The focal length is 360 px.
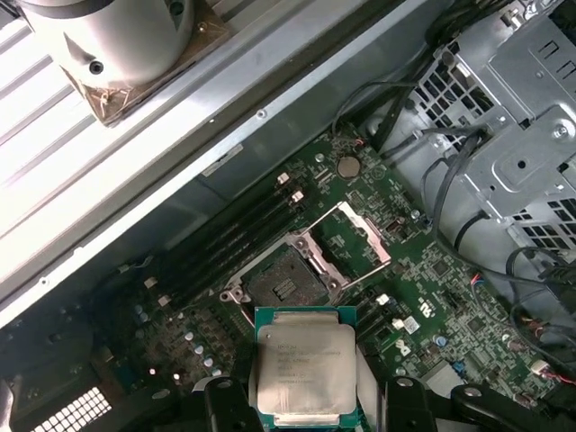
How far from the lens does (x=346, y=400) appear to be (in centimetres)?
15.3

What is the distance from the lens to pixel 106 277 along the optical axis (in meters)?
0.27

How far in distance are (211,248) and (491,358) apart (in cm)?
26.8

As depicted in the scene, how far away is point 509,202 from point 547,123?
6.2 cm

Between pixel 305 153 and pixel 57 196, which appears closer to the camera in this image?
pixel 305 153

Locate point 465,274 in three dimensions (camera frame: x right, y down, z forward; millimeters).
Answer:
(162, 49, 320)

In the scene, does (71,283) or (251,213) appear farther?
(251,213)

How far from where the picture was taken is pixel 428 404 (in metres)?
0.10

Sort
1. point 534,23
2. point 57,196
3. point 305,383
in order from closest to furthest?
point 305,383
point 534,23
point 57,196

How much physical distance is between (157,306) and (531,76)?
347 millimetres

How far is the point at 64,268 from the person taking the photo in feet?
0.58

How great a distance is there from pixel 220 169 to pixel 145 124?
6.81 inches

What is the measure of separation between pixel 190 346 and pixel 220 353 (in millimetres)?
28

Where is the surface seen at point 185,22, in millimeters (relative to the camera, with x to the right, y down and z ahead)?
(-95, -189, 338)

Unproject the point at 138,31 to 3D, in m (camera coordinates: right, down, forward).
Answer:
(-0.126, -0.162, 0.302)

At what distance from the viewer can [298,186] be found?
0.32m

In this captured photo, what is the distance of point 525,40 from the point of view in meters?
0.25

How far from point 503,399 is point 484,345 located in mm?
247

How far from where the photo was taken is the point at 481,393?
0.346 feet

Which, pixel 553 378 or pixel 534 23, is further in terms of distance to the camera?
pixel 553 378

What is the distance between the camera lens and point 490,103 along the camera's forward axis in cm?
25.8

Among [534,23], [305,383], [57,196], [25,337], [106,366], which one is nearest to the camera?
[305,383]

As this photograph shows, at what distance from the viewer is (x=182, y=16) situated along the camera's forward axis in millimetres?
332
